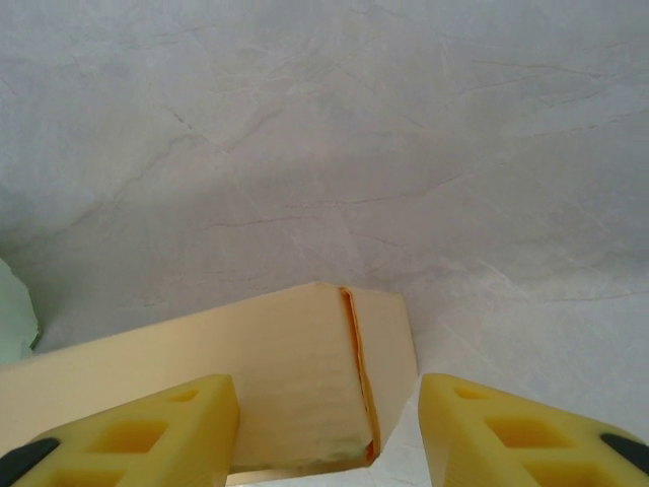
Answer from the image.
I need the approach-axis distance from the fingertips to the tan box at (318, 355). Answer in meters. Return JSON.
Answer: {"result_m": 0.007}
Q: lateral offset of the tan box at (318, 355) from the end effector's fingertips. Answer in meters. Return JSON. Positive means right.
Answer: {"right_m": -0.002}
Report the tan box at (318, 355)'s offset above or below the gripper's aim line in the gripper's frame. Answer in meters. Return JSON. Positive means down.
Answer: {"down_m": -0.006}
